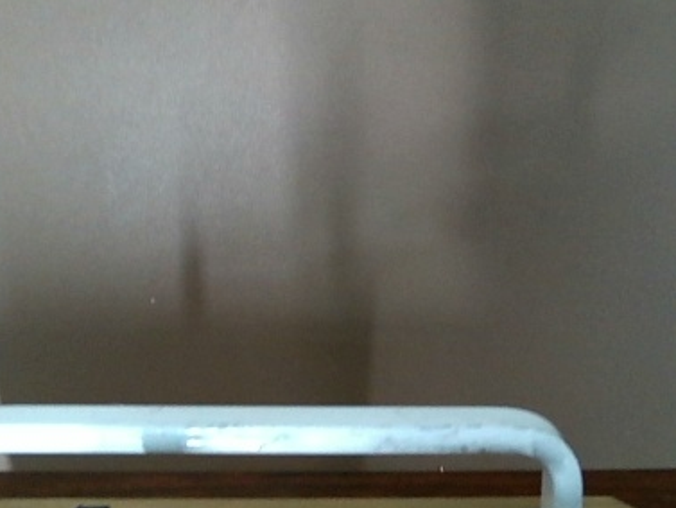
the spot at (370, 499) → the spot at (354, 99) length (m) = 0.164
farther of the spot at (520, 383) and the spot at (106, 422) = spot at (520, 383)
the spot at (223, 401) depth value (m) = 0.325
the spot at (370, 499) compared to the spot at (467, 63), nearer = spot at (370, 499)
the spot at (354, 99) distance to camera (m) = 0.289
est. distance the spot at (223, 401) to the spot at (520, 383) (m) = 0.139
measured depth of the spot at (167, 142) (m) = 0.296
